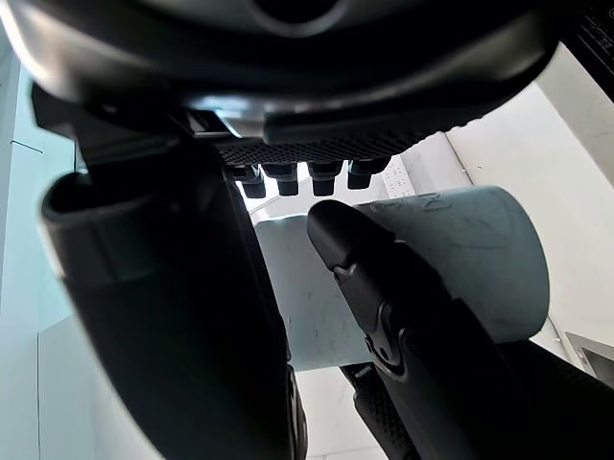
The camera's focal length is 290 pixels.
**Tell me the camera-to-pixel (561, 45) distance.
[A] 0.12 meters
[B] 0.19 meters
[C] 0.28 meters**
[C] 0.28 meters

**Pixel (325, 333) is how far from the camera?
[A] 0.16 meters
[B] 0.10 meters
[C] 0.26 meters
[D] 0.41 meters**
[B] 0.10 meters

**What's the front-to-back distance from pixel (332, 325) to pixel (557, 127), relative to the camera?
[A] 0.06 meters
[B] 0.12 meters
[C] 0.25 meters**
[C] 0.25 meters

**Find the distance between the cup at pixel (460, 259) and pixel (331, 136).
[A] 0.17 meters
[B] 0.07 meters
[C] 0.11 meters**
[B] 0.07 meters

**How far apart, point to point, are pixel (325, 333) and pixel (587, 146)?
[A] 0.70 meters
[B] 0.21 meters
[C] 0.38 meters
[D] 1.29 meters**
[C] 0.38 meters

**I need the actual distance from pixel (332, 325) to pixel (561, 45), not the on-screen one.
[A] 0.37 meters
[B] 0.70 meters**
[A] 0.37 meters

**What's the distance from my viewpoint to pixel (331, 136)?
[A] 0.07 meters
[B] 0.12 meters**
[A] 0.07 meters

